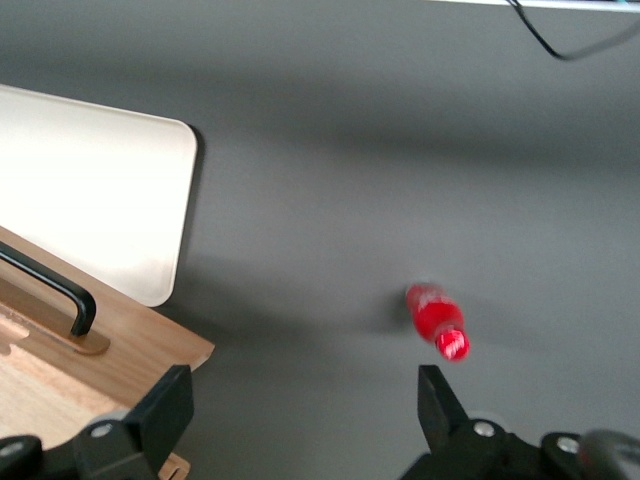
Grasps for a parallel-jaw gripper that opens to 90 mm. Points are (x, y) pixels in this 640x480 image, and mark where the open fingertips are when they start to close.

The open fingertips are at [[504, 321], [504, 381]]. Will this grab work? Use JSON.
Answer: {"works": false, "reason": "misses"}

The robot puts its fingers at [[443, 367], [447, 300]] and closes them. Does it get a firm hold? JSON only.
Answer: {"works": true}

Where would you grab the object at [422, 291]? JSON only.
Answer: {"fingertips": [[422, 345], [469, 315]]}

